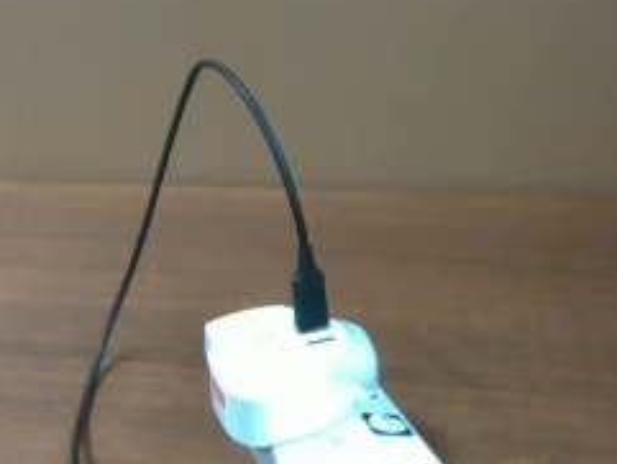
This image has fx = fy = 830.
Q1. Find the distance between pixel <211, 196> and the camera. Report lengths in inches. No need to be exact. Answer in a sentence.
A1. The z-distance from the camera to pixel <211, 196> is 25 in.

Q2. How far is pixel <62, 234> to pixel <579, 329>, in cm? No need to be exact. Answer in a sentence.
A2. The vector from pixel <62, 234> to pixel <579, 329> has a length of 34 cm.

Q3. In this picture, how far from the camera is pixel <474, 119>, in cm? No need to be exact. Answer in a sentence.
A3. From the lens, pixel <474, 119> is about 62 cm away.

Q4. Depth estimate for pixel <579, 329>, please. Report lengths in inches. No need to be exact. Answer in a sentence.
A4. Looking through the camera, pixel <579, 329> is about 18 in away.

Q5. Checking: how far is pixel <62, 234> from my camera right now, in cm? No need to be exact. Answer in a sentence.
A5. Looking through the camera, pixel <62, 234> is about 58 cm away.

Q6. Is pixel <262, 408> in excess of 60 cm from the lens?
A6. No.

